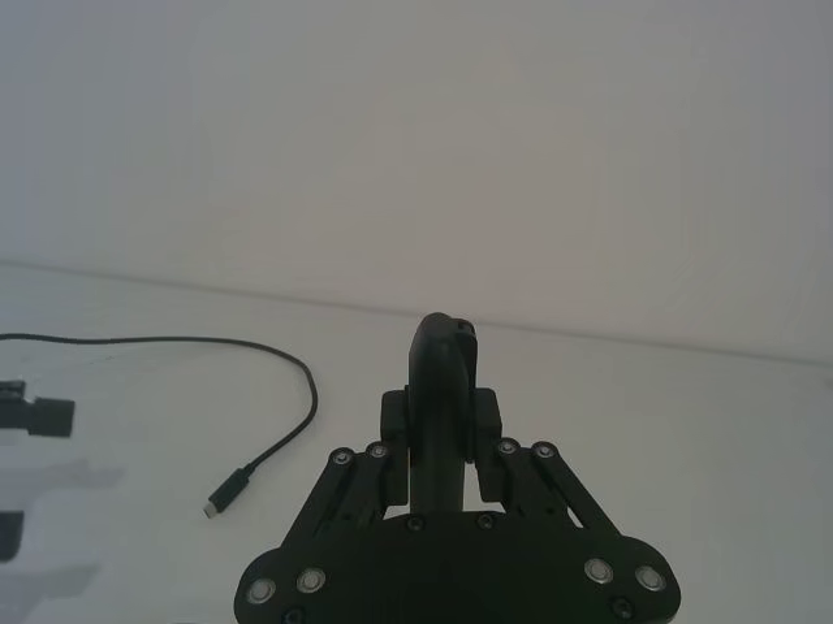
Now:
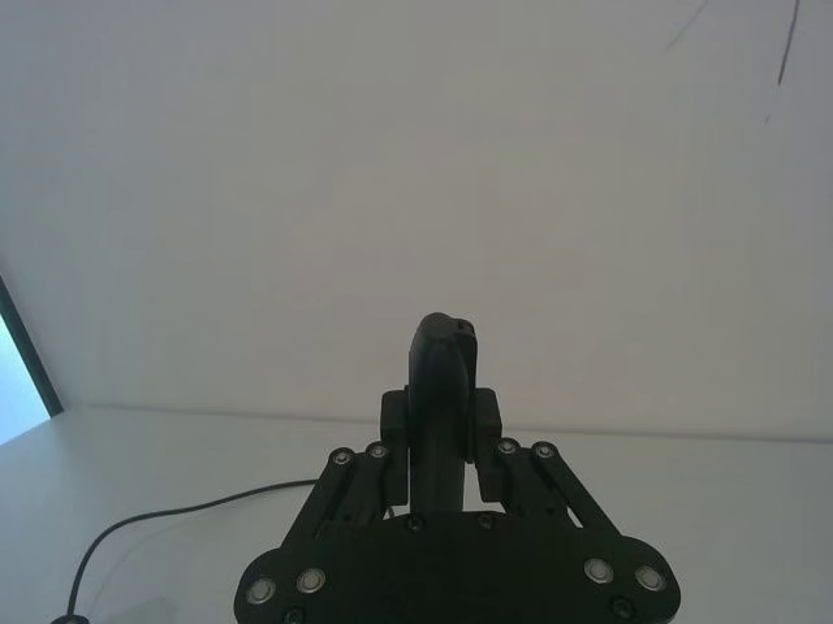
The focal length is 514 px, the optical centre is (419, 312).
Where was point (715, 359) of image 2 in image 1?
[630, 265]
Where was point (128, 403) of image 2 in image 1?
[8, 252]
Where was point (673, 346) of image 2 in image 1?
[596, 248]
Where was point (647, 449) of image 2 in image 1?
[557, 341]
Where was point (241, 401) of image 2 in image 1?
[147, 261]
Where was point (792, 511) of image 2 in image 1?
[674, 393]
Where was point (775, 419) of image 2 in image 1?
[668, 327]
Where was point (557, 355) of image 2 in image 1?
[488, 245]
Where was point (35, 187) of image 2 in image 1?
out of view
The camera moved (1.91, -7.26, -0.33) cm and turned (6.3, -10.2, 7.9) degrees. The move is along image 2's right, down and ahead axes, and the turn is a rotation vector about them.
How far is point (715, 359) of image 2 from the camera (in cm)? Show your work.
In image 1: (630, 265)
Lens distortion: small
Without the rotation = (630, 265) rotated by (-6.3, 10.2, -7.9) degrees = (739, 282)
Shift in y = 282 - 359 = -77 px
Pixels from centre = 282 - 312 = -30 px
Depth = (focal length · move down - pixels from centre · move ahead) / shift = (514 · (-7.26) - (-30) · (-0.33)) / (-77) = (-3731.64 - 9.9) / (-77) = -3741.54 / (-77) = 48.6 cm
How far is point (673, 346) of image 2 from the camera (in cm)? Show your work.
In image 1: (596, 248)
Lens distortion: small
Without the rotation = (596, 248) rotated by (-6.3, 10.2, -7.9) degrees = (696, 270)
Shift in y = 270 - 346 = -76 px
Pixels from centre = 270 - 312 = -42 px
Depth = (focal length · move down - pixels from centre · move ahead) / shift = (514 · (-7.26) - (-42) · (-0.33)) / (-76) = (-3731.64 - 13.86) / (-76) = -3745.5 / (-76) = 49.3 cm
